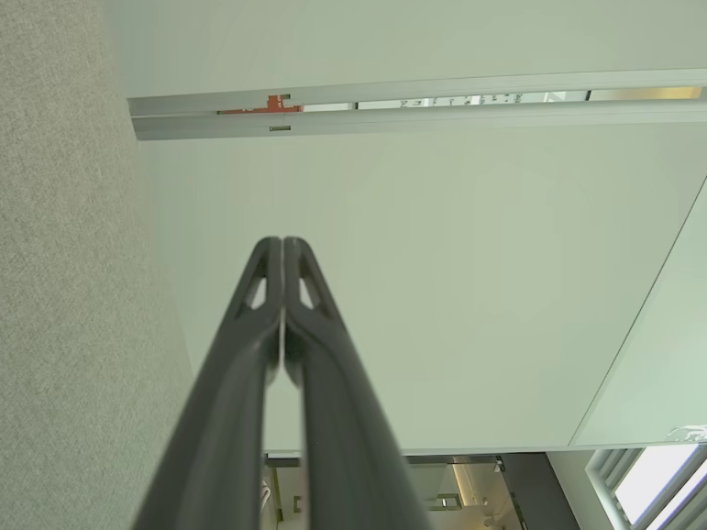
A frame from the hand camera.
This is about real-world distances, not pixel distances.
From the spot at pixel (672, 125) to the spot at pixel (448, 133) it is 35 cm.
From the camera, the spot at pixel (653, 330) is more distant than the spot at pixel (24, 188) by 84 cm.
The camera is separated from the spot at pixel (672, 125) by 76 cm.
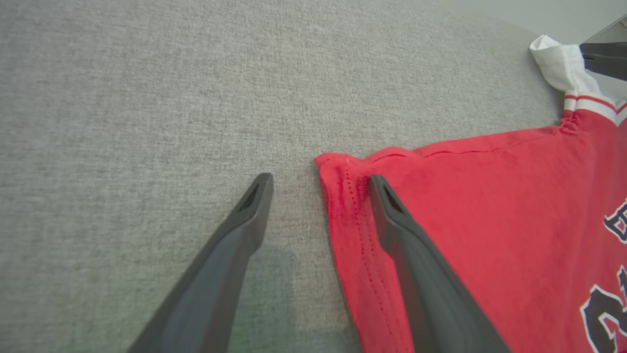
From the spot at pixel (573, 63) to the spot at pixel (391, 158) it is 24 cm.
From the camera, the spot at pixel (391, 158) is more distant than the spot at pixel (388, 306) by 3 cm.
The camera is separated from the spot at pixel (482, 88) by 18 cm.
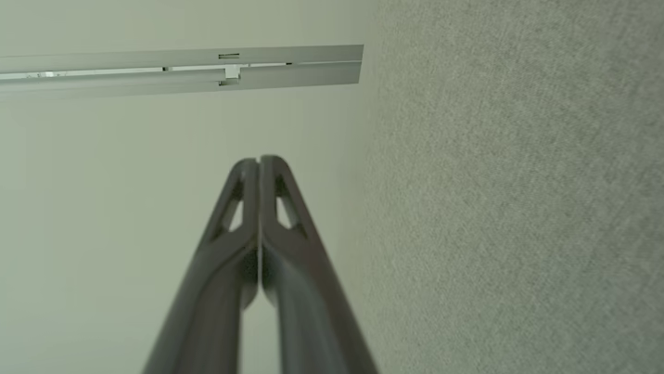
From the spot at pixel (316, 154) to the spot at pixel (602, 254) it is 71 cm.
From the camera, the spot at pixel (33, 251) is more distant than the spot at pixel (527, 42) by 62 cm.
The camera is separated from the spot at pixel (395, 174) by 34 cm.
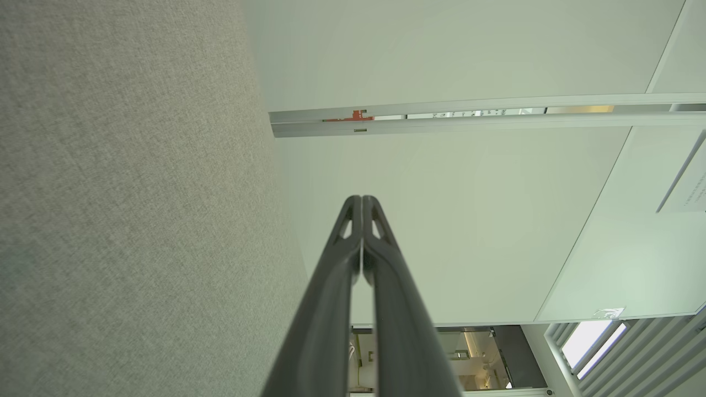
From the spot at pixel (541, 192) to the spot at pixel (85, 98) it is 96 cm.
The camera is separated from the spot at pixel (85, 98) by 13 cm.
